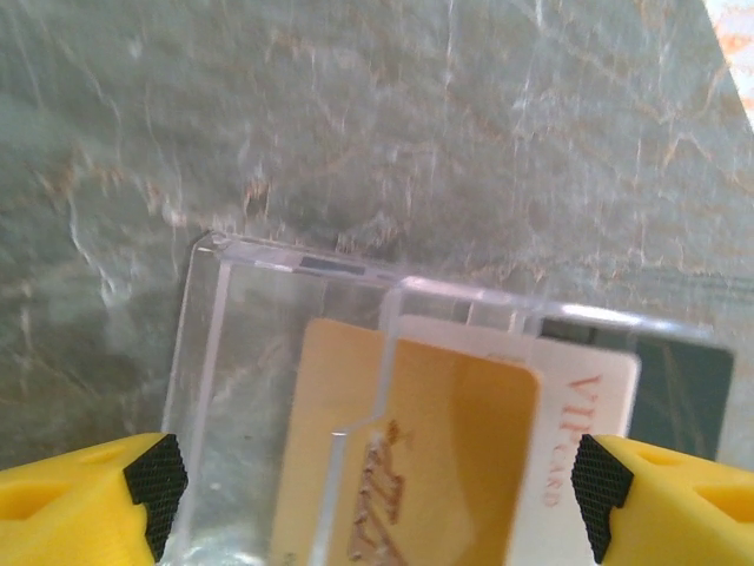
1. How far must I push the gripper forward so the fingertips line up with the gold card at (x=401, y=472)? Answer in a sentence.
The approach depth from the fingertips to the gold card at (x=401, y=472) is about 9 mm.
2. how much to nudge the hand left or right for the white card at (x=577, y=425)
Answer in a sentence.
The side offset from the fingertips to the white card at (x=577, y=425) works out to 47 mm to the right.
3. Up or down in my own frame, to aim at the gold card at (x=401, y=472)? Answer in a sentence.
The gripper, to aim squarely at the gold card at (x=401, y=472), must move in the image down.
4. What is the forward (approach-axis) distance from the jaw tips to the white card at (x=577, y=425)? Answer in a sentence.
In the pointing direction, the distance still to close between the jaws and the white card at (x=577, y=425) is 14 mm.
